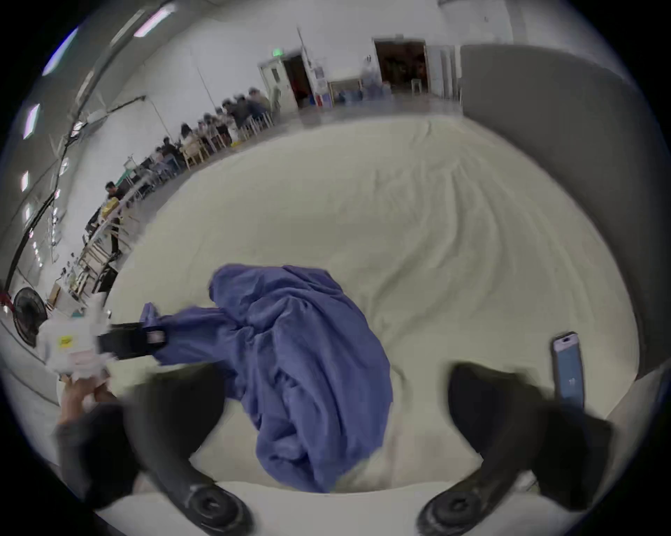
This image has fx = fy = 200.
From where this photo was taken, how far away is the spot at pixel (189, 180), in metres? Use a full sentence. In camera coordinates, the spot at pixel (189, 180) has a depth of 0.980 metres.
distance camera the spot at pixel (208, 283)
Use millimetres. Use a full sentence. The spot at pixel (208, 283) appears at a camera distance of 390 millimetres.
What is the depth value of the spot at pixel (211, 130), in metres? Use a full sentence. The distance from the camera to the spot at pixel (211, 130) is 3.565 metres.
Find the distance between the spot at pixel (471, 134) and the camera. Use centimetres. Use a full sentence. The spot at pixel (471, 134) appears at a camera distance of 54.4 centimetres.
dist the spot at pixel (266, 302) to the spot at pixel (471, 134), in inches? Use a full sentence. distance from the spot at pixel (266, 302) to the spot at pixel (471, 134) is roughly 35.6 inches
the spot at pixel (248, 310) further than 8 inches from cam Yes
